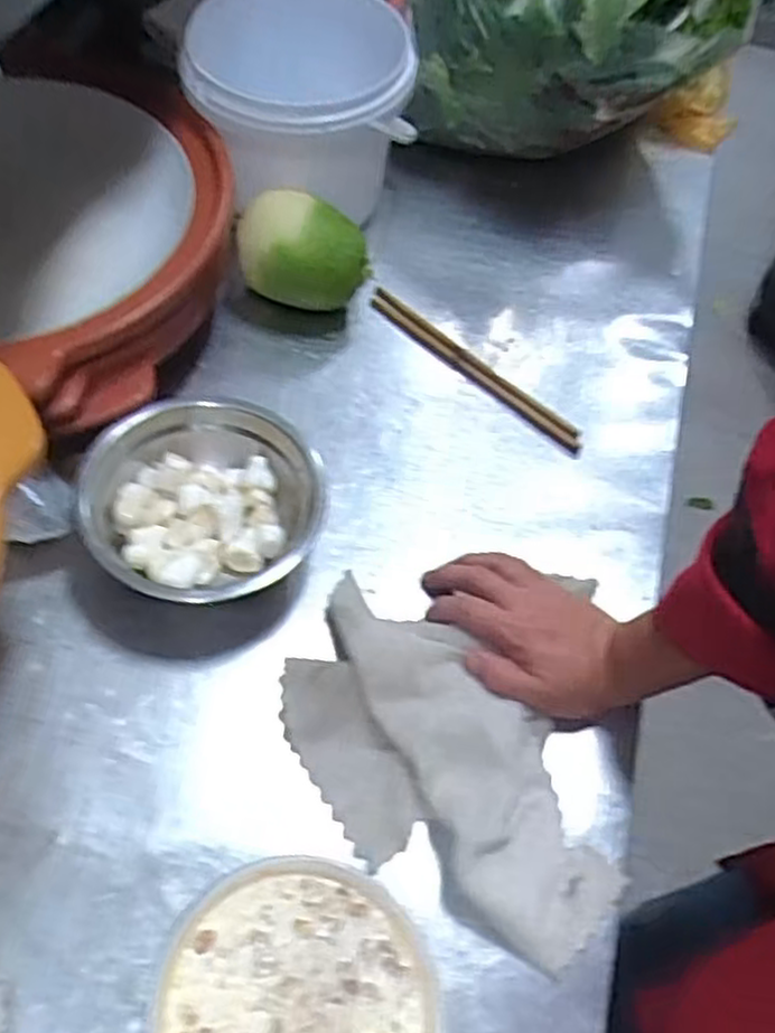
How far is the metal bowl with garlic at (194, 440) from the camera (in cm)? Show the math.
Edges: (76, 501), (325, 501)
Actual size ~ 18.0 cm
Size in pixels = 325 - 76 = 249 px
Focal length ~ 820 px
Distance = focal length * actual size / size in pixels = 820 * 18.0 / 249 = 59.3 cm
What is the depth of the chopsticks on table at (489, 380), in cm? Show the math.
Edges: (372, 294), (581, 447)
Actual size ~ 23.0 cm
Size in pixels = sqrt((581 - 372)**2 + (447 - 294)**2) = 259 px
Distance = focal length * actual size / size in pixels = 820 * 23.0 / 259 = 72.8 cm
